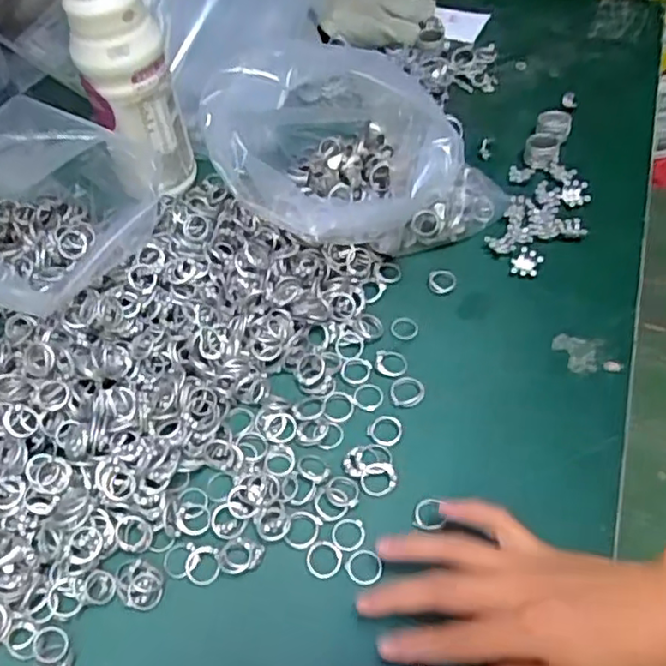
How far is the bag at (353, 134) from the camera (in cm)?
47.7
